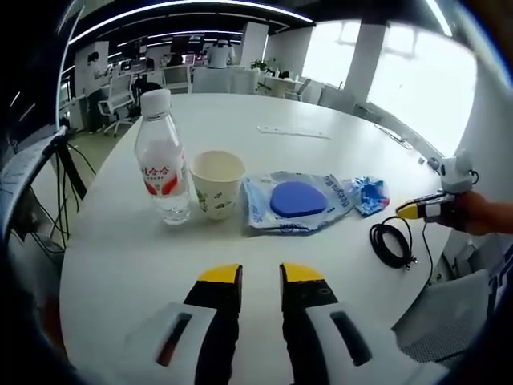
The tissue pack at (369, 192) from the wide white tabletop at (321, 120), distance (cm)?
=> About 56.4 cm, straight-line.
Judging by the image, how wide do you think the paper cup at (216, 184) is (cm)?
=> 5.9 cm, roughly.
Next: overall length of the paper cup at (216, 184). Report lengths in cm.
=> around 9.0 cm
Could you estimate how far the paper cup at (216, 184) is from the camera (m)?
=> Roughly 0.186 m.
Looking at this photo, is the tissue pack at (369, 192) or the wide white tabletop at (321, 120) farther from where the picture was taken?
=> The wide white tabletop, it's more distant.
